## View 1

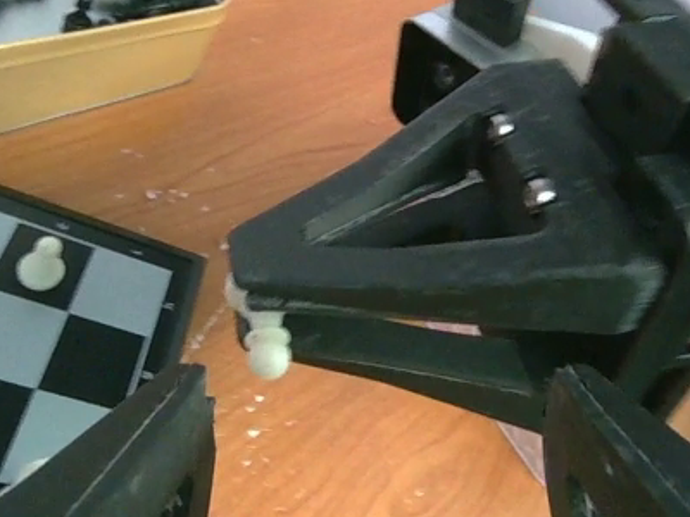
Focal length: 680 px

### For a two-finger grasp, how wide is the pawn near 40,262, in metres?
0.017 metres

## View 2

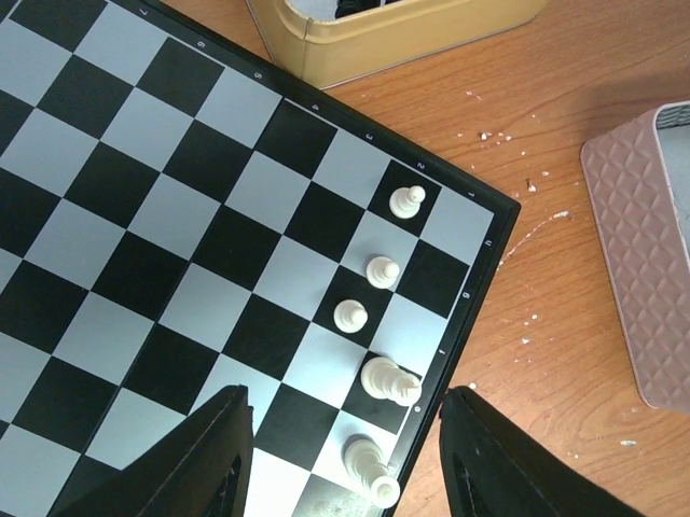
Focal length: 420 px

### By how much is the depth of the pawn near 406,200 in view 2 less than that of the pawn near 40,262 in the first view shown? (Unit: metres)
0.044 metres

